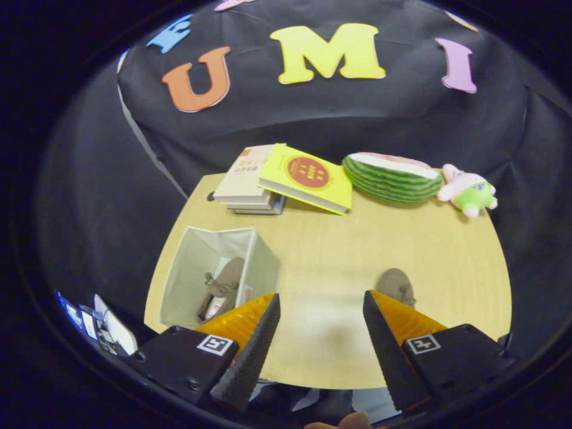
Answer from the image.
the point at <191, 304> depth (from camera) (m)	0.403
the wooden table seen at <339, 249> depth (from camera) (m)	0.477
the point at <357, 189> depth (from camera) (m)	0.611
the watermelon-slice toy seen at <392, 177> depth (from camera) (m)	0.436
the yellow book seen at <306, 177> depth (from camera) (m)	0.533
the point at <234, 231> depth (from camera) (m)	0.379
